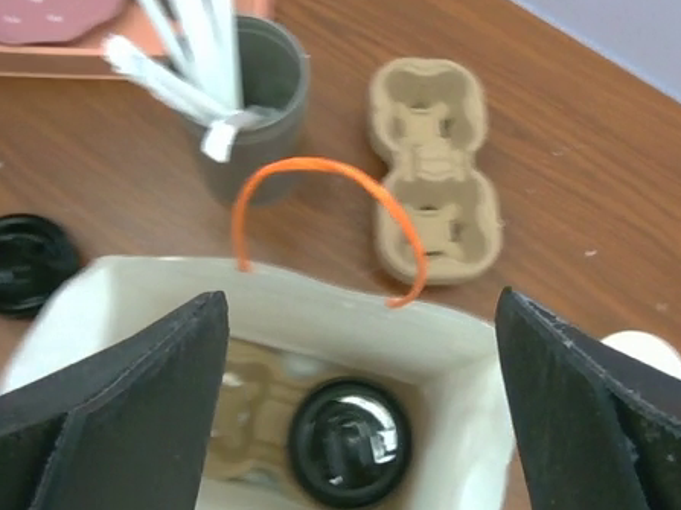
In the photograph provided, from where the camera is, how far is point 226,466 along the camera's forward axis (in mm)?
480

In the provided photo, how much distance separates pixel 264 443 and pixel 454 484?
0.710 ft

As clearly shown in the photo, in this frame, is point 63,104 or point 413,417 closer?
point 413,417

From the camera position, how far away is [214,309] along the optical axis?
5.50 inches

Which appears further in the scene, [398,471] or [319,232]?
[319,232]

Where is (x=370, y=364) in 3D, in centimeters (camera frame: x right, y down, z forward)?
(2.3, 8.2, 45.2)

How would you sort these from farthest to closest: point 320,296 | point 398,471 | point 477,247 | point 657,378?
point 477,247
point 398,471
point 320,296
point 657,378

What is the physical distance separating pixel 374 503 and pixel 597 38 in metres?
0.548

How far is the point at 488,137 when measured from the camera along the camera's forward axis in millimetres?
619

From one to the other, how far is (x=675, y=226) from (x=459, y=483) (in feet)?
1.463

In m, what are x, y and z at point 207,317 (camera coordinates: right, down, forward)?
(-0.029, 0.014, 0.133)

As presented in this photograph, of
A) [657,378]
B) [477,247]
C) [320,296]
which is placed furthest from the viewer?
[477,247]

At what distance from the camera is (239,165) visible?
1.604 feet

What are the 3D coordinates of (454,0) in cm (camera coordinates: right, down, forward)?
(13.0, -29.0, 66.4)

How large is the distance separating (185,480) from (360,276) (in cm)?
45.3

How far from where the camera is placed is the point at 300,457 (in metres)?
0.407

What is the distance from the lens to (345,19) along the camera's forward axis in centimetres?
64.7

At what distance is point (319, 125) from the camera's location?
61.0 cm

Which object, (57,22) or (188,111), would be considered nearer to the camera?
(188,111)

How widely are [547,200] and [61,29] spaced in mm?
512

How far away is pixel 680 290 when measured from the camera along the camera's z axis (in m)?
0.587

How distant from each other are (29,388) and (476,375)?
0.280m

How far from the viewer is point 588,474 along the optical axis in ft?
0.293
